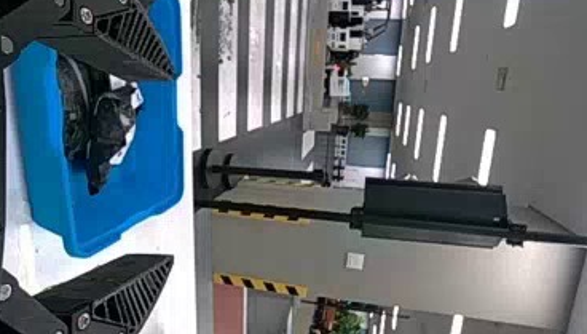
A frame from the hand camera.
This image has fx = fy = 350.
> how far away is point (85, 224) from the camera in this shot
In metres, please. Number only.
0.424
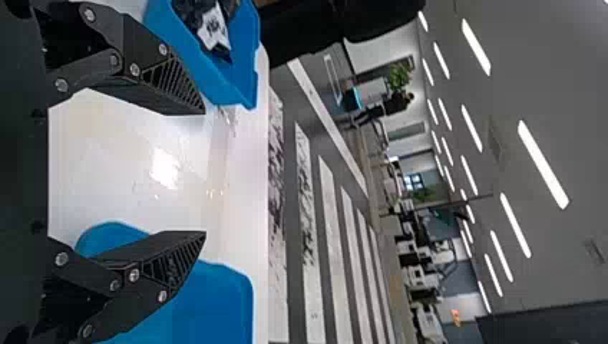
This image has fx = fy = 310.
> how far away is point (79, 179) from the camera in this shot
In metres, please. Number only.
0.323
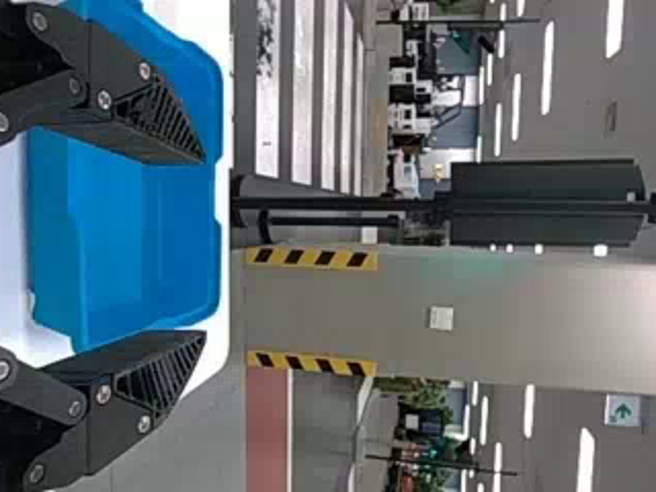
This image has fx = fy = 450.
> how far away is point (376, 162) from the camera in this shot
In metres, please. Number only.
7.856
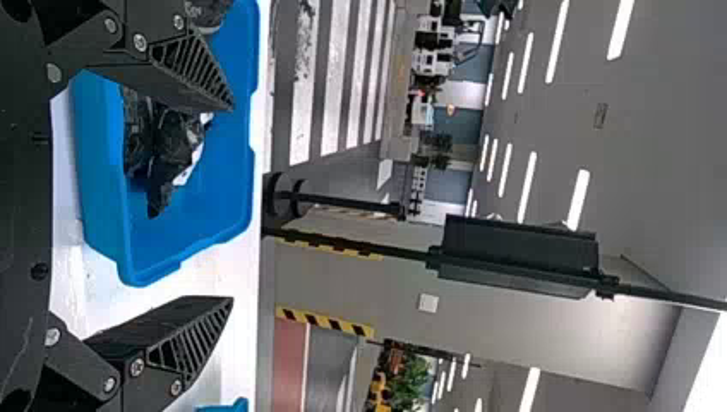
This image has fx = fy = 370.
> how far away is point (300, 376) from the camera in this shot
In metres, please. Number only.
3.936
